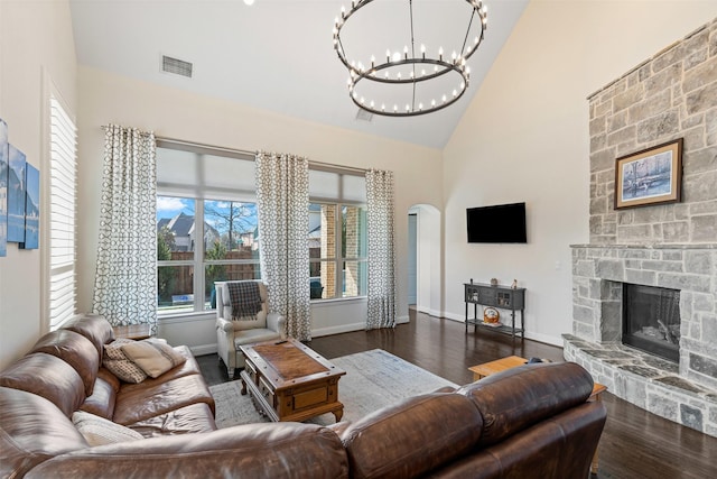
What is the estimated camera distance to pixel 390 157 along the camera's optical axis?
6148mm

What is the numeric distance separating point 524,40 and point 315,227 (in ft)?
14.6

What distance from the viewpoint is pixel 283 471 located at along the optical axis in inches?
31.8

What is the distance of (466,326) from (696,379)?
300 centimetres

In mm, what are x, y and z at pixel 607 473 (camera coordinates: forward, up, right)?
(2178, -1557, 1658)

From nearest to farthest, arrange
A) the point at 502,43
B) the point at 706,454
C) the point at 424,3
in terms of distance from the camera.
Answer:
the point at 706,454 < the point at 424,3 < the point at 502,43

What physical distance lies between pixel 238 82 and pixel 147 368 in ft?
12.0

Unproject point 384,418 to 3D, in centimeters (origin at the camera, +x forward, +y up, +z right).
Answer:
(103, -56, 8)

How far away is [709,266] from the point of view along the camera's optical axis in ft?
9.27

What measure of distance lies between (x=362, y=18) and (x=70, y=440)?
4.82 metres

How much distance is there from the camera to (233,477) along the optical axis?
769 millimetres

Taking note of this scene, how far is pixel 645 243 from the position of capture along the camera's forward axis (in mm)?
3537

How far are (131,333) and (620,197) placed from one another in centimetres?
563

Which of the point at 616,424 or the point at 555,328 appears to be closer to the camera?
the point at 616,424

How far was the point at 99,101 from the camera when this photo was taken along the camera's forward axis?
388cm

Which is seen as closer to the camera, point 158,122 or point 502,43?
point 158,122

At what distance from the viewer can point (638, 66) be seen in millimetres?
3670

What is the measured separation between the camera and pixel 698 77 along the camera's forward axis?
3090 mm

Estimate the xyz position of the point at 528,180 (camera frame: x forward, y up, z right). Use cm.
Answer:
(522, 95, 270)

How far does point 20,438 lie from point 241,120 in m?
4.50

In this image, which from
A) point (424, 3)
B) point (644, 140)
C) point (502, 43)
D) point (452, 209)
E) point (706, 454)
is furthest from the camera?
point (452, 209)

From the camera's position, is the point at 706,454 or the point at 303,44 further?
the point at 303,44

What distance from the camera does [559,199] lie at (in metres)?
4.79
